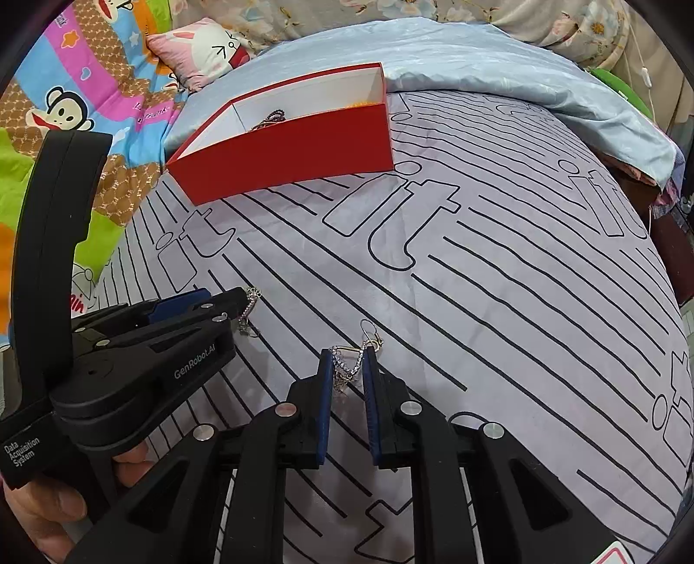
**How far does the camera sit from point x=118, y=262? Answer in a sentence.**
That's 257 mm.

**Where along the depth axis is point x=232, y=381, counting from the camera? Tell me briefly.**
Approximately 154 mm.

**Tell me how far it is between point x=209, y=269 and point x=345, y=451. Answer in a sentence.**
That's roughly 177 mm.

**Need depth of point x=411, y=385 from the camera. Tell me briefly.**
Depth: 132 mm.

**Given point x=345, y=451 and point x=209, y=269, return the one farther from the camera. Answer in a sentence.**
It's point x=209, y=269.

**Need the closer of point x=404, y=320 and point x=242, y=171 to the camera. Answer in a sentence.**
It looks like point x=404, y=320 is nearer.

